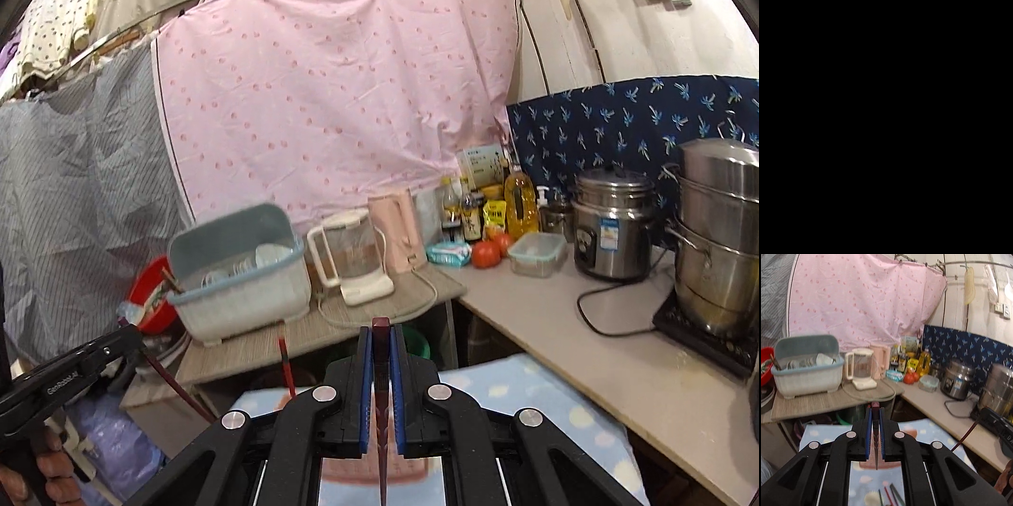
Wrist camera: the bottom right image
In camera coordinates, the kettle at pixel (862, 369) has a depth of 75 centimeters.
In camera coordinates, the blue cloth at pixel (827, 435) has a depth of 45 centimeters.
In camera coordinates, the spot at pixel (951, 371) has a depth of 80 centimeters.
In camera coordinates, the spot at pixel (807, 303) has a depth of 53 centimeters.
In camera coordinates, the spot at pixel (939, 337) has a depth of 111 centimeters.
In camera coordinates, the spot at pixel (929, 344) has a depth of 125 centimeters.
